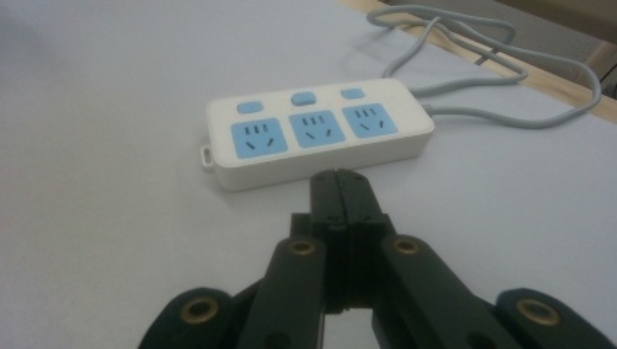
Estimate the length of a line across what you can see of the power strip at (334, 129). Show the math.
True size: about 17.6 cm
Edge pixels: (202, 148), (428, 117)
Size in pixels = sqrt((428 - 202)^2 + (148 - 117)^2) = 228 px
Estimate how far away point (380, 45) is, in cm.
36.5
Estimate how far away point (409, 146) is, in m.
0.242
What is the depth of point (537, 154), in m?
0.273
